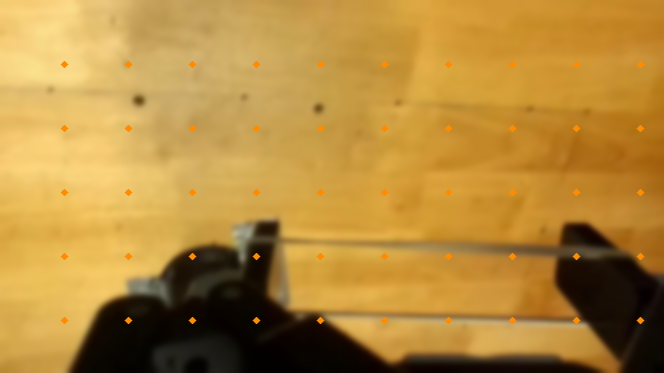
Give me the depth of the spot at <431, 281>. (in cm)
62.2

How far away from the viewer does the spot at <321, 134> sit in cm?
49.3

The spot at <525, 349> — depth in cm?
72.3

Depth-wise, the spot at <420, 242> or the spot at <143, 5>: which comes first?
spot at <143, 5>

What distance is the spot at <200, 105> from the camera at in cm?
45.4

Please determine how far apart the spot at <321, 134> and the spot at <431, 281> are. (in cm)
24.2

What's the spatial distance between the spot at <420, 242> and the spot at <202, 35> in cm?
32.0

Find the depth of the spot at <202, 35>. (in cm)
42.4

